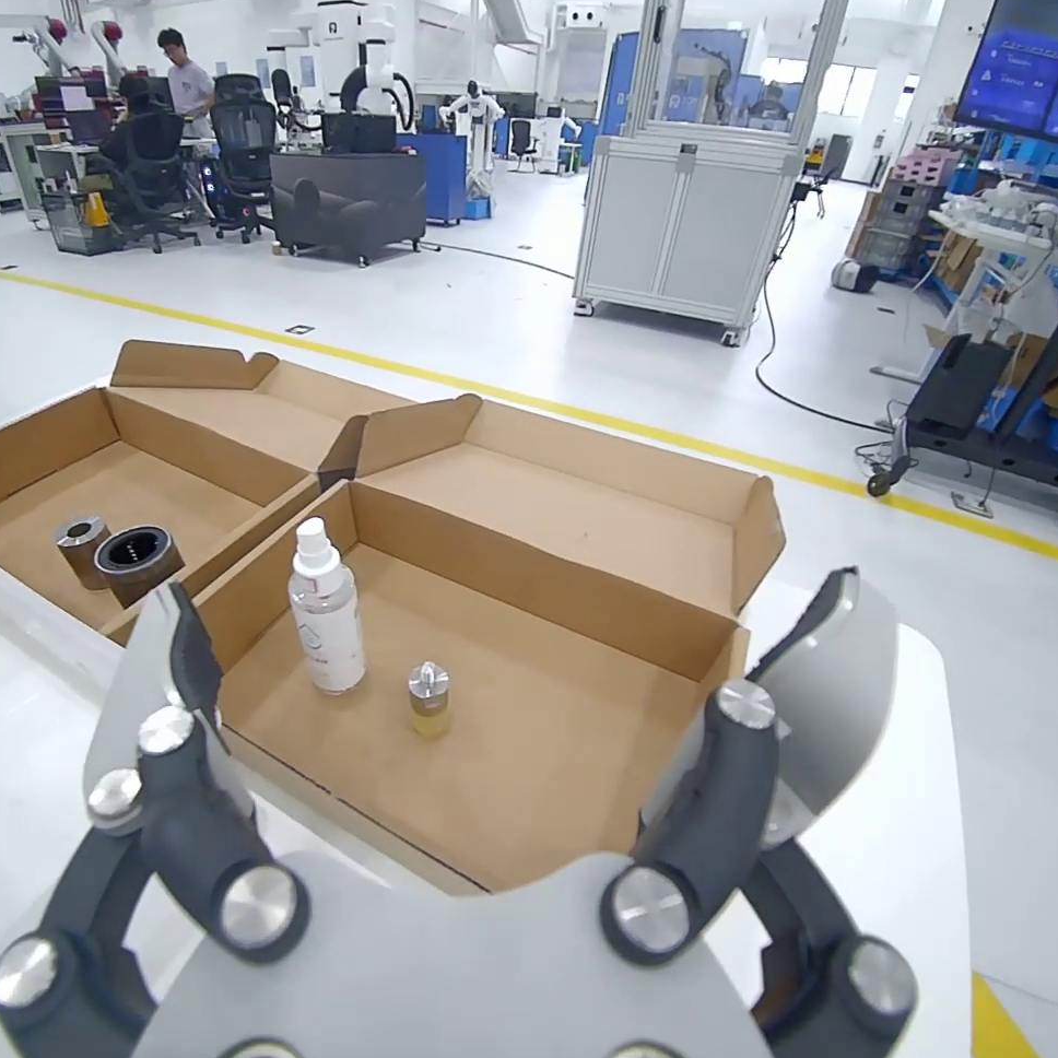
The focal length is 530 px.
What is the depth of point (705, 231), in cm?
216.4
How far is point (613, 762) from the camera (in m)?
0.34
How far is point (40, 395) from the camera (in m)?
1.93
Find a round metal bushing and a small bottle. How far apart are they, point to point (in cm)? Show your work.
Round metal bushing: pixel (133, 560), depth ≈ 38.5 cm
Small bottle: pixel (324, 584), depth ≈ 30.2 cm
Difference in the image plane ≈ 16.6 cm
Depth difference = 38.5 − 30.2 = 8.3 cm
Distance = √(difference in the image plane² + depth difference²) = √(16.6² + 8.3²) = 18.6 cm
